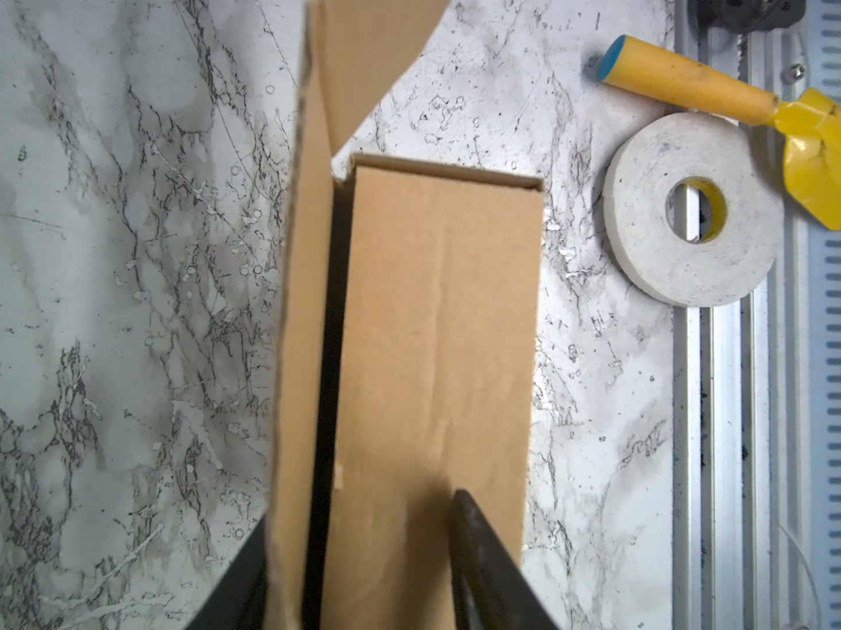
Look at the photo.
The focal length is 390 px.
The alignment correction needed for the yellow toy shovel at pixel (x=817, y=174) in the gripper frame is 0.284m right and 0.043m up.
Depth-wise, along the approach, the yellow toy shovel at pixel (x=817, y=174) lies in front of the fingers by 0.184m.
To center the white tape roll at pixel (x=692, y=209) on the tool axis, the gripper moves 0.221m right and 0.019m up.
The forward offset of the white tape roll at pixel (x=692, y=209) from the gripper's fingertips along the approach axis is 0.194m.
